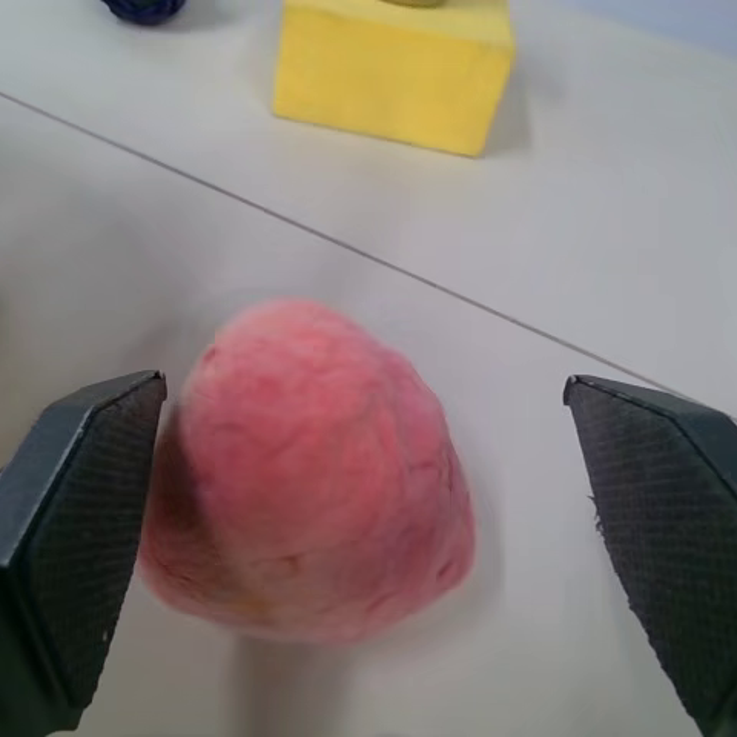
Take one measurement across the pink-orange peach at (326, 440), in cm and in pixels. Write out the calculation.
True span ≈ 5.5 cm
Endpoints: (291, 641), (348, 318)
Span in pixels = √((348 - 291)² + (641 - 318)²) = 328 px
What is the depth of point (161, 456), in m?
0.096
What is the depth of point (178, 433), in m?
0.095
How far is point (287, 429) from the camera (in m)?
0.088
